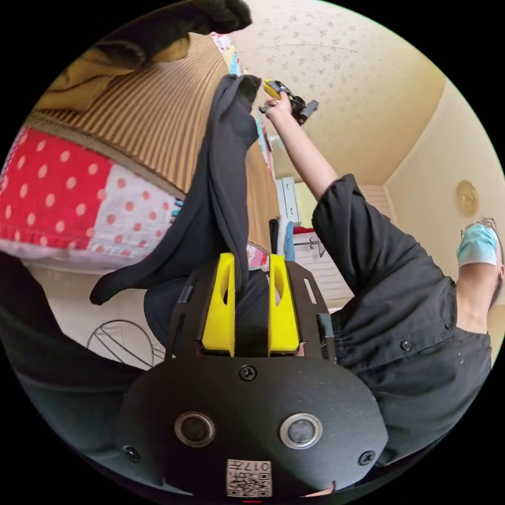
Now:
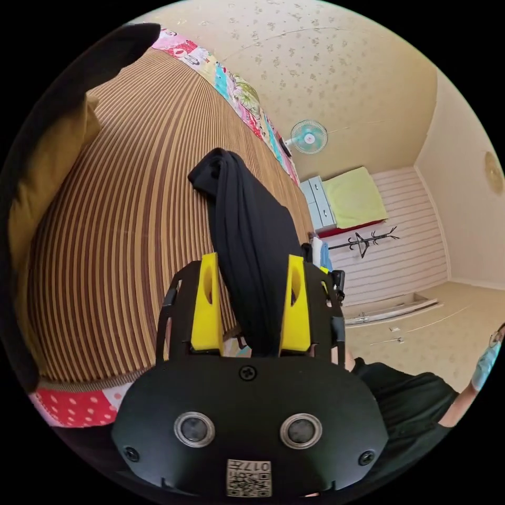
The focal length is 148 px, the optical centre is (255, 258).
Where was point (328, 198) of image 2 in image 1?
[297, 198]
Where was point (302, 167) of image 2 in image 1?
[279, 165]
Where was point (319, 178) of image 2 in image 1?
[292, 179]
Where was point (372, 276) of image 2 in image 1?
[328, 275]
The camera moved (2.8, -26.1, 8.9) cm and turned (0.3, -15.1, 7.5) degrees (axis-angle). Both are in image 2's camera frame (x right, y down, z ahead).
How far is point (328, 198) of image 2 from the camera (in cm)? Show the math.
In image 1: (297, 198)
Lens distortion: too large to triangulate
Estimated depth ≈ 278.2 cm
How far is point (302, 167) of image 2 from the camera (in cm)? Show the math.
In image 1: (279, 165)
Lens distortion: too large to triangulate
Estimated depth ≈ 247.1 cm
